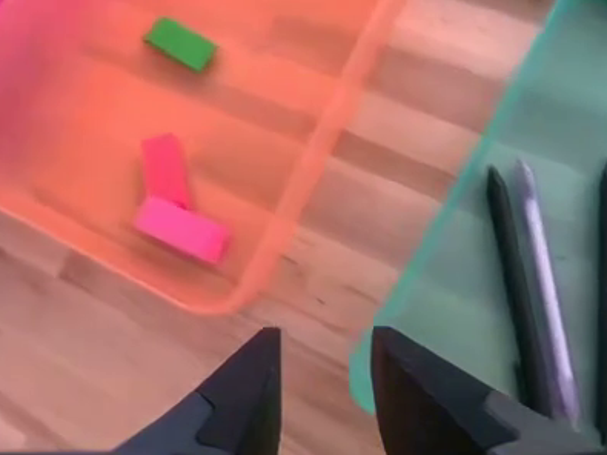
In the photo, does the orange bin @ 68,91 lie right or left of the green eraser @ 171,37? Left.
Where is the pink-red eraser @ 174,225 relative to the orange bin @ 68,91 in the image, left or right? Right.
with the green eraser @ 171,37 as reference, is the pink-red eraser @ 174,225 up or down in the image Down.
